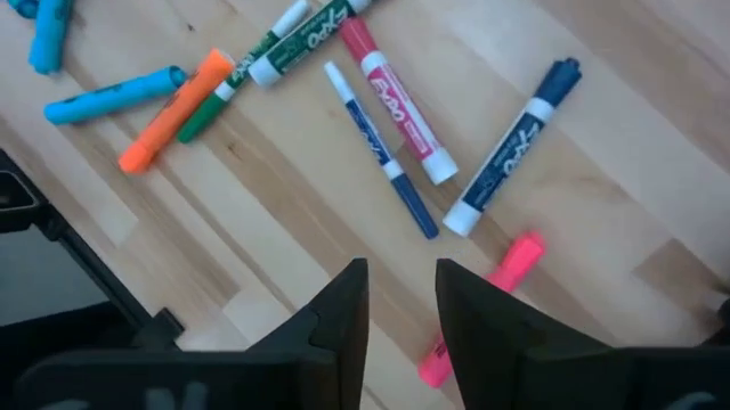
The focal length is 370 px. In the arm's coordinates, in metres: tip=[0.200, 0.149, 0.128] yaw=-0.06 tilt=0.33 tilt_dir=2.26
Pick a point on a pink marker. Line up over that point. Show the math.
Pink marker: at (427, 148)
Spot straight below the gripper: (429, 211)
Error right in the image ≈ -0.002 m
Error up in the image ≈ 0.040 m
Image right, in the arm's axes = (cos(yaw), sin(yaw)) = (cos(-0.06), sin(-0.06)) = (0.998, -0.060)
Image up, in the arm's axes = (-sin(yaw), cos(yaw)) = (0.060, 0.998)
Move = error right × image right + error up × image up = -0.002 × (0.998, -0.060) + 0.040 × (0.060, 0.998) = (0.000, 0.040) m
Target = tip + move = (0.200, 0.149) + (0.000, 0.040) = (0.200, 0.189) m
Length of the move = √(0.000² + 0.040²) = 0.040 m
Lined up already (within 0.02 m)? 0.040 ≥ 0.02, so no
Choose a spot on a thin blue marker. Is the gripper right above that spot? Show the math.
Thin blue marker: at (404, 187)
Spot straight below the gripper: (429, 211)
Error right in the image ≈ -0.017 m
Error up in the image ≈ 0.015 m
Image right, in the arm's axes = (cos(yaw), sin(yaw)) = (cos(-0.06), sin(-0.06)) = (0.998, -0.060)
Image up, in the arm's axes = (-sin(yaw), cos(yaw)) = (0.060, 0.998)
Move = error right × image right + error up × image up = -0.017 × (0.998, -0.060) + 0.015 × (0.060, 0.998) = (-0.016, 0.016) m
Target = tip + move = (0.200, 0.149) + (-0.016, 0.016) = (0.184, 0.165) m
Length of the move = √((-0.016)² + 0.016²) = 0.023 m
Lined up (within 0.02 m)? 0.023 ≥ 0.02, so no
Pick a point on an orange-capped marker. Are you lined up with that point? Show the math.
Orange-capped marker: at (217, 66)
Spot straight below the gripper: (429, 211)
Error right in the image ≈ -0.148 m
Error up in the image ≈ 0.097 m
Image right, in the arm's axes = (cos(yaw), sin(yaw)) = (cos(-0.06), sin(-0.06)) = (0.998, -0.060)
Image up, in the arm's axes = (-sin(yaw), cos(yaw)) = (0.060, 0.998)
Move = error right × image right + error up × image up = -0.148 × (0.998, -0.060) + 0.097 × (0.060, 0.998) = (-0.142, 0.106) m
Target = tip + move = (0.200, 0.149) + (-0.142, 0.106) = (0.058, 0.255) m
Length of the move = √((-0.142)² + 0.106²) = 0.177 m
Lined up (within 0.02 m)? 0.177 ≥ 0.02, so no
